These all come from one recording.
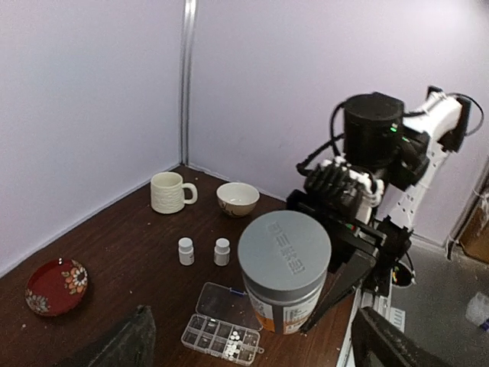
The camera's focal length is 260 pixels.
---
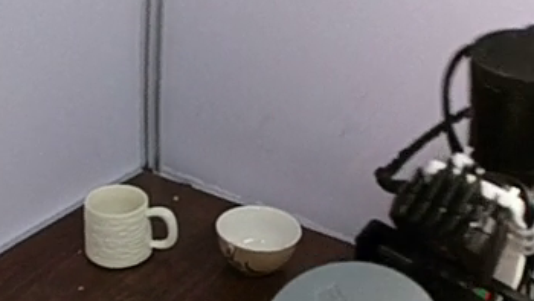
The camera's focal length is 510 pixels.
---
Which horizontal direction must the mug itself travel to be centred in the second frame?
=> right
